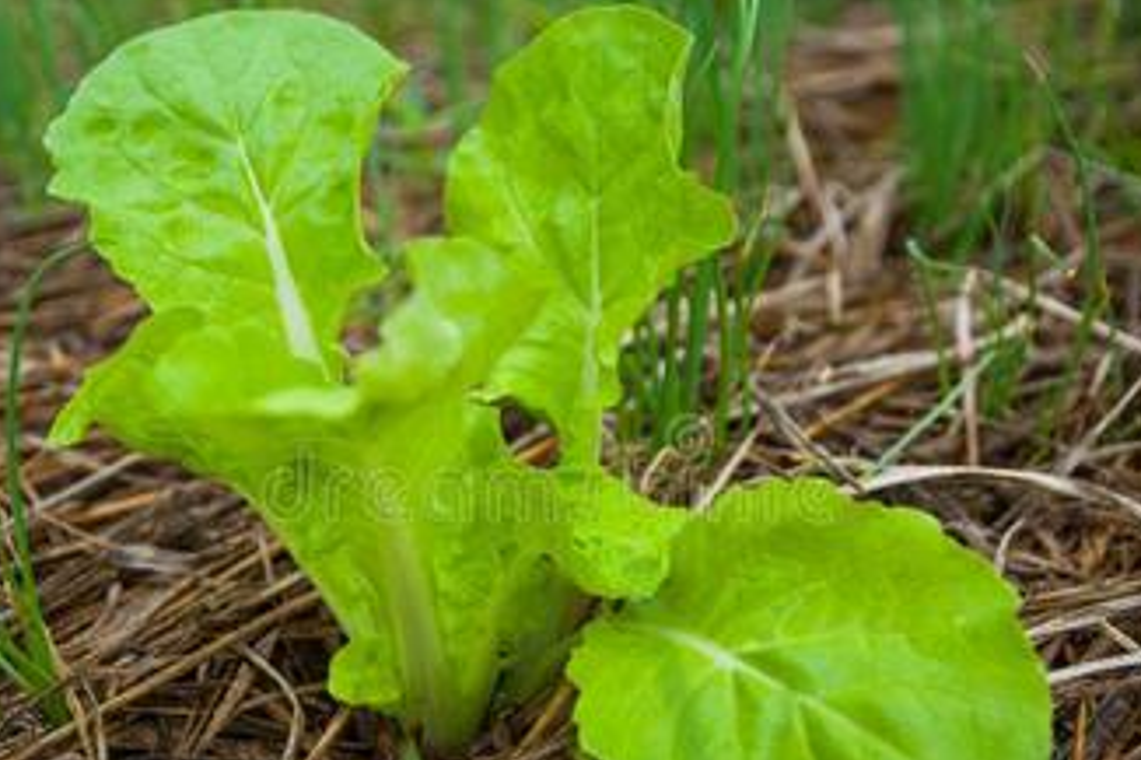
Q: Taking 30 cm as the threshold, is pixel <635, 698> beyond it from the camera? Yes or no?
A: yes
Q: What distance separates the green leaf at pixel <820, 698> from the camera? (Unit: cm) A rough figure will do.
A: about 38 cm
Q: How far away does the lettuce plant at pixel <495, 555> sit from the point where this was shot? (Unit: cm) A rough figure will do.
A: about 41 cm
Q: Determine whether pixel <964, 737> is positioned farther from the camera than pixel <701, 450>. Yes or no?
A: no
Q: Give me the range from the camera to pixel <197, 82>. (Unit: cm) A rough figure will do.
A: about 43 cm
